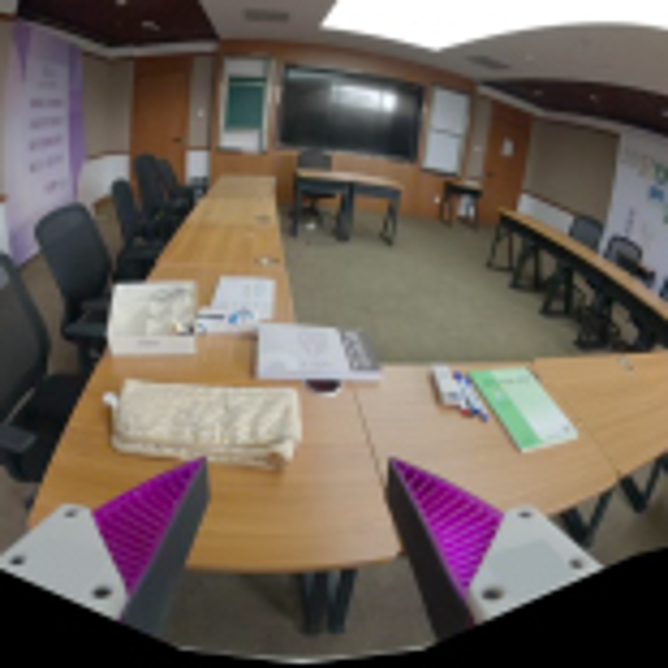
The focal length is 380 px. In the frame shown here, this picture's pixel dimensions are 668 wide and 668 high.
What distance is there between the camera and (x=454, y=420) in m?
0.780

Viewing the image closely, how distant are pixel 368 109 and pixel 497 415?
5.677 m

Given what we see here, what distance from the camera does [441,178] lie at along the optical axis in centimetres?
595.3

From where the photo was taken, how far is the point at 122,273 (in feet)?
6.171

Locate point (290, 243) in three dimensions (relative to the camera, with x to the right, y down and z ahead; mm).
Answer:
(-462, -990, 4030)

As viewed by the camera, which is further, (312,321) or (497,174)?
(497,174)

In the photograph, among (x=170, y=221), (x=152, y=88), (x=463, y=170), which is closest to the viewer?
(x=170, y=221)

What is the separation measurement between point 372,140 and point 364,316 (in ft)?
12.994

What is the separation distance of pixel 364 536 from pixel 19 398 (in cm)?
118.9

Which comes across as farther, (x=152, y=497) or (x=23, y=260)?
(x=23, y=260)

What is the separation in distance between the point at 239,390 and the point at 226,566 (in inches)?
14.32

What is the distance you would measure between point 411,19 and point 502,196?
435.0 centimetres

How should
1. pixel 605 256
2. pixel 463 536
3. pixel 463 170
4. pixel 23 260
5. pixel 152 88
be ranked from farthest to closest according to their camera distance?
1. pixel 463 170
2. pixel 152 88
3. pixel 605 256
4. pixel 23 260
5. pixel 463 536

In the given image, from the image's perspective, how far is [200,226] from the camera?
173.1cm

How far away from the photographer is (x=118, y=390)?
2.284 feet

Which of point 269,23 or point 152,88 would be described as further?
point 152,88

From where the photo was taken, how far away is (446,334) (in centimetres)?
275.2

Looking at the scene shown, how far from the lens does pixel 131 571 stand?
6.8 centimetres

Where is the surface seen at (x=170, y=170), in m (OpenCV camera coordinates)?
(-1.483, -1.508, 3.001)

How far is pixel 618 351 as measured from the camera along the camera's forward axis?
9.377 feet

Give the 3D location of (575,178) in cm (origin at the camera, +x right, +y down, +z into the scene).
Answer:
(426.8, -261.1, 511.2)

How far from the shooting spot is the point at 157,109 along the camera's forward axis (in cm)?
458.0

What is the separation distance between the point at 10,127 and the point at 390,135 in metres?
5.285
